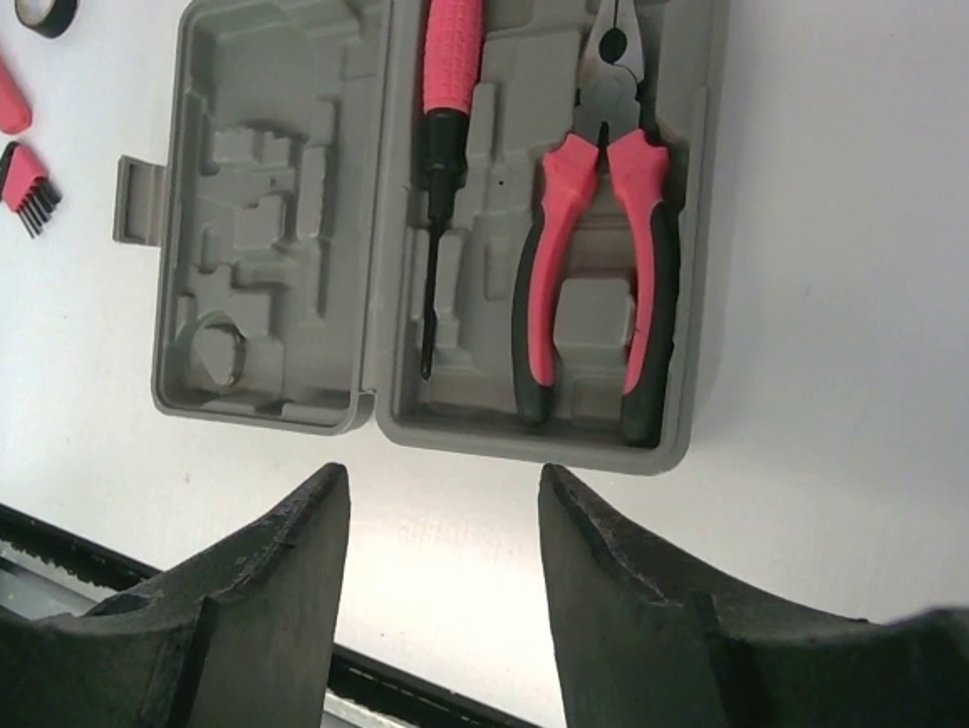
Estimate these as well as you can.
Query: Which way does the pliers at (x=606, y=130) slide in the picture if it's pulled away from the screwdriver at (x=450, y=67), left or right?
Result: Right.
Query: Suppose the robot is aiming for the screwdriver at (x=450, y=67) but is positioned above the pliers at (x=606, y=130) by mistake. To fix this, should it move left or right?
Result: Left.
